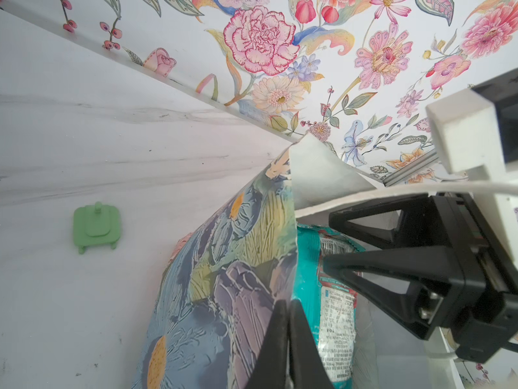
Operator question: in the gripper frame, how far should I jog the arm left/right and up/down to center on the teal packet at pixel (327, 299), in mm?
right 33 millimeters / down 65 millimeters
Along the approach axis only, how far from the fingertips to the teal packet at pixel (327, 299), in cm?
5.9 centimeters
